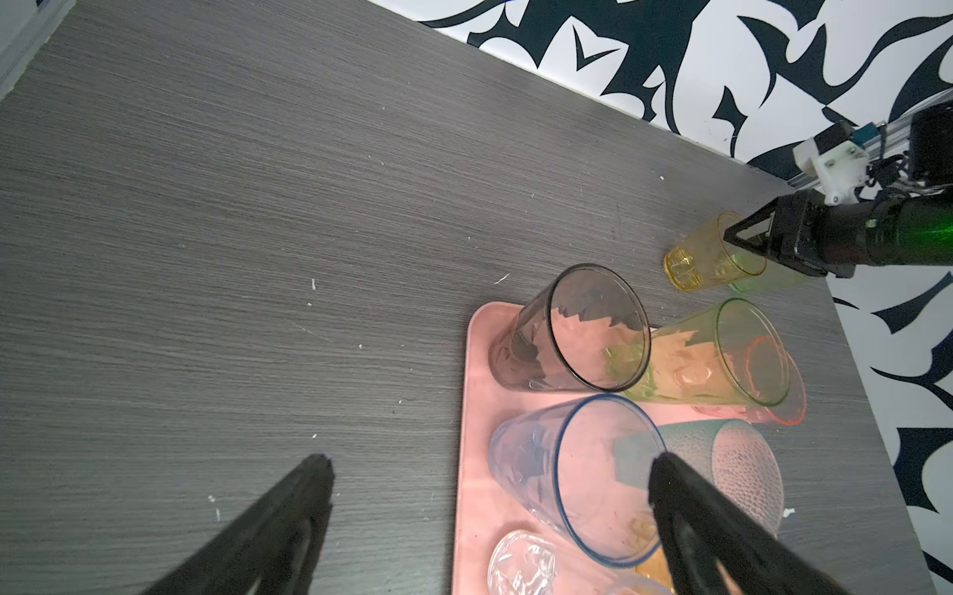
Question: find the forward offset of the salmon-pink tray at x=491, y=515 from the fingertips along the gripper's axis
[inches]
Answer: 4.4

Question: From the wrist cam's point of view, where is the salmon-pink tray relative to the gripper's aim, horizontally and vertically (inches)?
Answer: 0.2 right and 8.3 down

